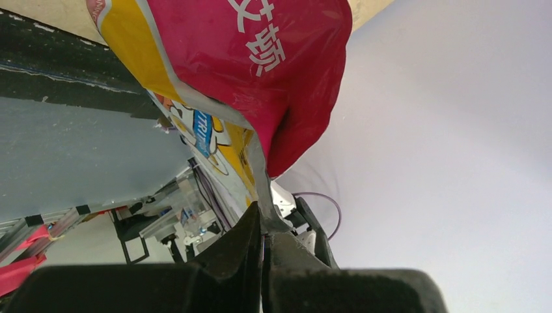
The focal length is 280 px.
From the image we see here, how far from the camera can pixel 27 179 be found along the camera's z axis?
501 millimetres

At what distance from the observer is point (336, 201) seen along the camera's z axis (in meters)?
0.784

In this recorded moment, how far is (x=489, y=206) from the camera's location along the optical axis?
66.0 centimetres

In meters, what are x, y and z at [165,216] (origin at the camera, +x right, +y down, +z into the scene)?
(-0.604, 0.303, 1.465)

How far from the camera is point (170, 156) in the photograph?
793mm

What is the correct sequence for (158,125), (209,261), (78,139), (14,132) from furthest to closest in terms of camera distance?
1. (158,125)
2. (78,139)
3. (14,132)
4. (209,261)

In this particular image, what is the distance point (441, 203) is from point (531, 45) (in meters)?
0.405

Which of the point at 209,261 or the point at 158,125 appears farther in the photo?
the point at 158,125

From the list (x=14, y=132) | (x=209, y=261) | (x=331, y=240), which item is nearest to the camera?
(x=209, y=261)

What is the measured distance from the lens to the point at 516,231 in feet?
2.110

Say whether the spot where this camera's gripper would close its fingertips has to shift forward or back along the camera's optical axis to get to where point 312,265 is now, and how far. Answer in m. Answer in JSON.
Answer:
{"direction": "back", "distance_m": 0.070}

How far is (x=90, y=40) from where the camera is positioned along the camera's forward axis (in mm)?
331

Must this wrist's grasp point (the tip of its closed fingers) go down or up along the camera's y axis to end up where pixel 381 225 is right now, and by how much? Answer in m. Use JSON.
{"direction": "down", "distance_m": 0.154}

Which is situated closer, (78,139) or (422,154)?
(78,139)

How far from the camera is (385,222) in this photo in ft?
2.434

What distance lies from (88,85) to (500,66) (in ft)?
2.703

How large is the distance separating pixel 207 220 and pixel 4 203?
0.544m

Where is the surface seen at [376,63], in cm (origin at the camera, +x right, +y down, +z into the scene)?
(25.2, -25.0, 73.0)

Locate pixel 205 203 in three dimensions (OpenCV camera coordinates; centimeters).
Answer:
(-26.0, 15.5, 96.9)

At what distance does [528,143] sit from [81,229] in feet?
8.760

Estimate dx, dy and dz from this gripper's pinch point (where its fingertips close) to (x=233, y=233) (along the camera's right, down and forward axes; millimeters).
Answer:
(-8, 1, -52)

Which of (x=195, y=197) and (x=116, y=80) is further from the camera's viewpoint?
(x=195, y=197)

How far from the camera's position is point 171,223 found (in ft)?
4.861

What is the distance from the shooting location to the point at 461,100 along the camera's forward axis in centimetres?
67.0

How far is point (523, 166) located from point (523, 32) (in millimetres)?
303

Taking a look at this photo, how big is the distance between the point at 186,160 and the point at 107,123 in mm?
410

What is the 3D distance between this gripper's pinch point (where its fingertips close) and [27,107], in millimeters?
393
